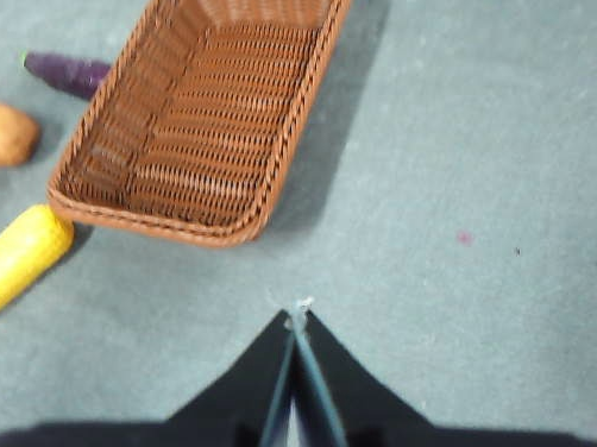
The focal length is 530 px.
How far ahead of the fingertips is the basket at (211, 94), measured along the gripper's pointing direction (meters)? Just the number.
0.406

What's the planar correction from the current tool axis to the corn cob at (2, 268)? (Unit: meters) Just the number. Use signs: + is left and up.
(0.240, -0.123)

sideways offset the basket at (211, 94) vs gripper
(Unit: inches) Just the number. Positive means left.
3.4

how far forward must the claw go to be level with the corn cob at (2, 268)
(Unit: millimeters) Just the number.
274

